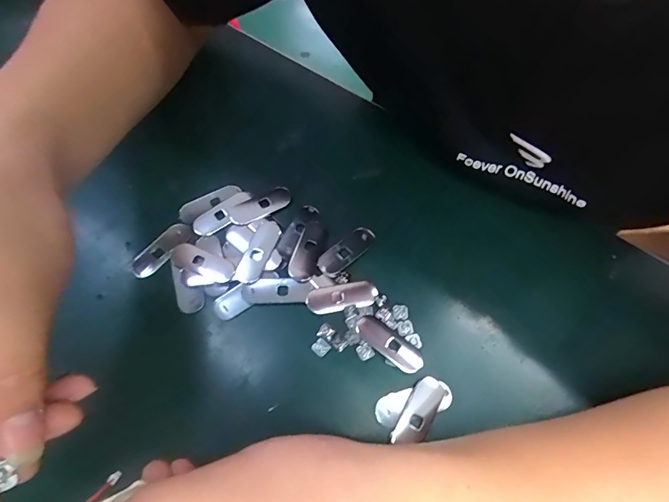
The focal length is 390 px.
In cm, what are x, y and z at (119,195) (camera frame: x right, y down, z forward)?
(-16.8, -4.3, 31.2)

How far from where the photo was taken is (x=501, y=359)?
267 mm

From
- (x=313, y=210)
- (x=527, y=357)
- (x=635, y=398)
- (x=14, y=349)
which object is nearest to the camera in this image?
(x=14, y=349)

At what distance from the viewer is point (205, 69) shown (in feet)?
1.174

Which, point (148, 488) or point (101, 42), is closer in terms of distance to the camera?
point (148, 488)

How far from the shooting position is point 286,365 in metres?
0.266

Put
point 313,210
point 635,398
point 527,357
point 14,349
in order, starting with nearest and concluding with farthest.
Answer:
point 14,349, point 635,398, point 527,357, point 313,210

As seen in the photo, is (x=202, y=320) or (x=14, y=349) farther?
(x=202, y=320)

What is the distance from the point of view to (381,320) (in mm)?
278

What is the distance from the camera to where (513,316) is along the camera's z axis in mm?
279

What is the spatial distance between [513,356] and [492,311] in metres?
0.033

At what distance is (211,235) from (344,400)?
0.156 metres

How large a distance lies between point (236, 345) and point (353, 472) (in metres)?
0.145

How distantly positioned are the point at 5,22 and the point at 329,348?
539 mm

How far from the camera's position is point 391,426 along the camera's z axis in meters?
0.248

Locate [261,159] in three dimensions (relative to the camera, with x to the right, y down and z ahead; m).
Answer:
(-0.063, -0.079, 0.341)

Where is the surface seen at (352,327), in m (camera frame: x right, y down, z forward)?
(0.013, 0.053, 0.274)

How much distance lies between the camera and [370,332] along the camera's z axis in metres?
0.273

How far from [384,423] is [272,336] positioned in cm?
9.4

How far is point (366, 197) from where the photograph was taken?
1.068ft

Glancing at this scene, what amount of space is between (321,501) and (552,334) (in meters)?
0.207

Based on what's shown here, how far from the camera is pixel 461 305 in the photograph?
0.936 feet
